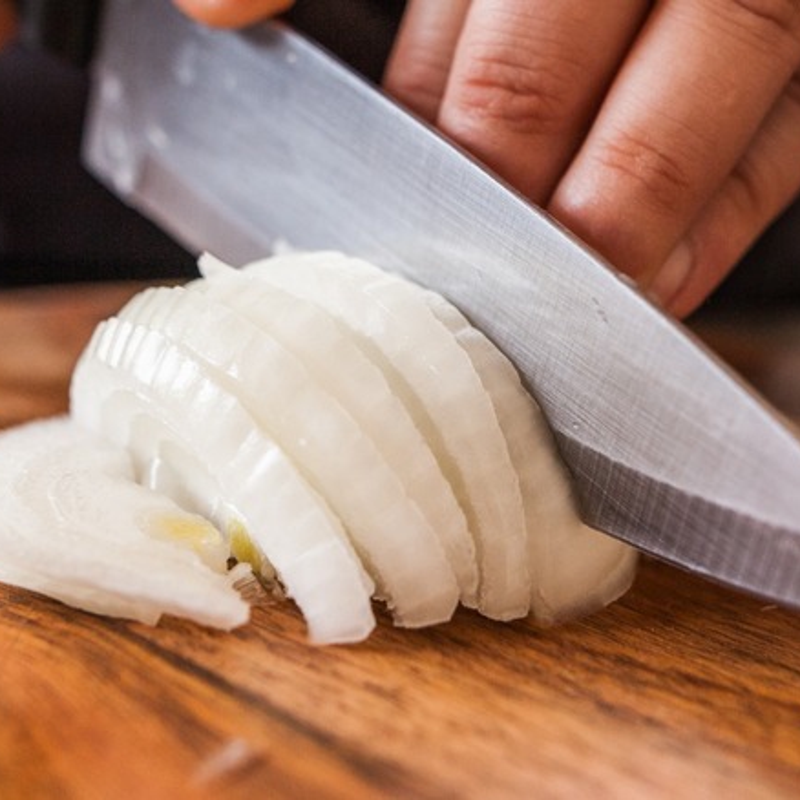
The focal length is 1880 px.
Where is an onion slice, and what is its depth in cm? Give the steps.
Location: (430, 402)
Edge pixels: (331, 252), (528, 600)
Size in pixels = sqrt((528 - 331)^2 + (600 - 252)^2) = 400 px
Physical size ≈ 5.4 cm
Distance from the camera = focal length * physical size / size in pixels = 1880 * 5.4 / 400 = 25.4 cm
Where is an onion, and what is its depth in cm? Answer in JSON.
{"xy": [282, 466], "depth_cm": 24.3}
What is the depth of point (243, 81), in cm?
31.5
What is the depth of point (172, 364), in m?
0.252
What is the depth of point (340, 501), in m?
0.244
